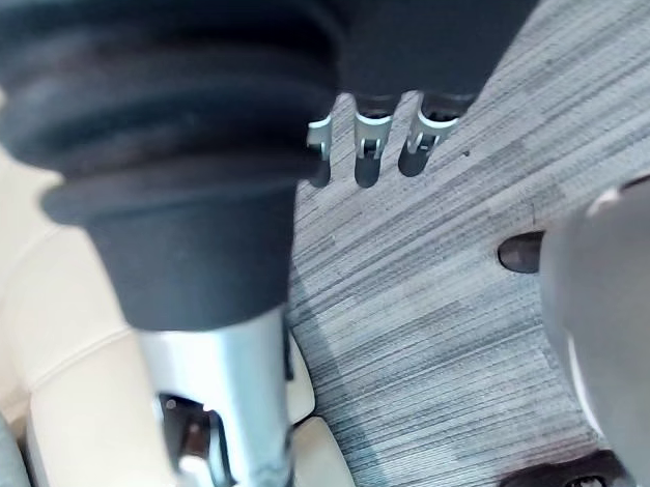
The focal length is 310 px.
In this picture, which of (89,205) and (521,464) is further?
(521,464)

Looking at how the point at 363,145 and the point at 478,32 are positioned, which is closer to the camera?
the point at 478,32

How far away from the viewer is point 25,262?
0.499 meters

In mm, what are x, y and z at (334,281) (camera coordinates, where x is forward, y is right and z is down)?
(663, 18, 80)

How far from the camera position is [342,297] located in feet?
2.135

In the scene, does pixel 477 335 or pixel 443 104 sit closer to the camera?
pixel 443 104

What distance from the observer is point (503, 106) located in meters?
0.560

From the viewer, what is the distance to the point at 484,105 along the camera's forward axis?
0.574 m

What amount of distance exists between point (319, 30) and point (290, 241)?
1.33 inches

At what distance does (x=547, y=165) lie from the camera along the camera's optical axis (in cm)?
52.0

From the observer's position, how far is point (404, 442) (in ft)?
1.856

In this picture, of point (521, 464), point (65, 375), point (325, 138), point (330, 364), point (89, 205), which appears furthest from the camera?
point (330, 364)

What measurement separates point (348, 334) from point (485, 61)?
2.003 ft

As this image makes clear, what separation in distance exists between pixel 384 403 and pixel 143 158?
646mm

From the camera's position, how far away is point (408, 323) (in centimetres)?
58.5

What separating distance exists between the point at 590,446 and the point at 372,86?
629mm

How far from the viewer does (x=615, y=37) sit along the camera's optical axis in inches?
19.75

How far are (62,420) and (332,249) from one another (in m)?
0.509

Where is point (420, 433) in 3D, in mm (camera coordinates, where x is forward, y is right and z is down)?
(555, 170, 340)

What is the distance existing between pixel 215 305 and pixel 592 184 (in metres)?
0.618

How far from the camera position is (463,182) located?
0.573 meters

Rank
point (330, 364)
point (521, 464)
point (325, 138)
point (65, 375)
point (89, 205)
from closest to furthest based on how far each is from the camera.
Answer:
point (89, 205) < point (325, 138) < point (65, 375) < point (521, 464) < point (330, 364)

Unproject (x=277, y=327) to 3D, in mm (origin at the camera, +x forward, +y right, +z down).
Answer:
(60, -9, 16)
